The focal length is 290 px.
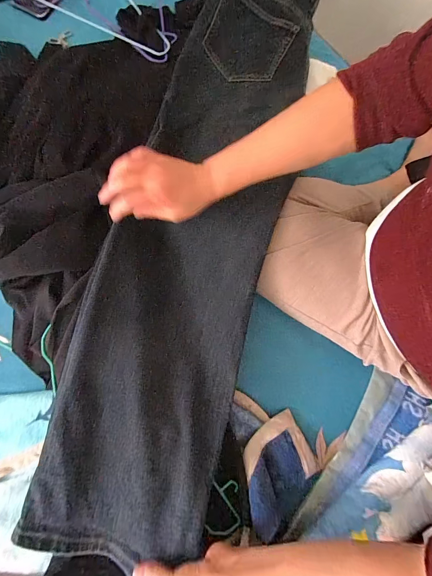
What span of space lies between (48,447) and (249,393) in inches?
11.63

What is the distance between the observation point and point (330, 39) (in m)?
1.12

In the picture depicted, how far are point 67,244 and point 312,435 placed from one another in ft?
1.57

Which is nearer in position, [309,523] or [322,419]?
[309,523]

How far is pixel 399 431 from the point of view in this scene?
51.0 centimetres

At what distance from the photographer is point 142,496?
43.0cm

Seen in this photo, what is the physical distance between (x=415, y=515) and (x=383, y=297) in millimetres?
259

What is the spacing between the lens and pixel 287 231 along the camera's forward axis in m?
0.41

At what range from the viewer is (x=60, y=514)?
0.42 metres

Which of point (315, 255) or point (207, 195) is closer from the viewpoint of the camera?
point (207, 195)

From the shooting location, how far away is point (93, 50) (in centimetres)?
41.8

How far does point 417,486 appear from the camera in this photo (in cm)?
43.6

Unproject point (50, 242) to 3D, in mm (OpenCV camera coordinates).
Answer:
(-235, -71, 382)

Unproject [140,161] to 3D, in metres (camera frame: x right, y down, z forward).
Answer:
(-0.096, -0.164, 0.331)

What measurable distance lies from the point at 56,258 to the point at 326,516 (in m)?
0.51

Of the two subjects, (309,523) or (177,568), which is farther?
(309,523)

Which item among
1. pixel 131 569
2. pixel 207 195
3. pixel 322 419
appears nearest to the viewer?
pixel 207 195

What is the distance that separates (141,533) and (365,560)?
264mm

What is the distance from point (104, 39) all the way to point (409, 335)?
2.234ft

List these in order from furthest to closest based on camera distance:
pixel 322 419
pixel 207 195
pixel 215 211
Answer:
pixel 322 419 → pixel 215 211 → pixel 207 195

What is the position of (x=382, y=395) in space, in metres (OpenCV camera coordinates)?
(0.267, 0.160, 0.533)

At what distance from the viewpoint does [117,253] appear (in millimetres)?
385

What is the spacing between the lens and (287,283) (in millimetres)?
437
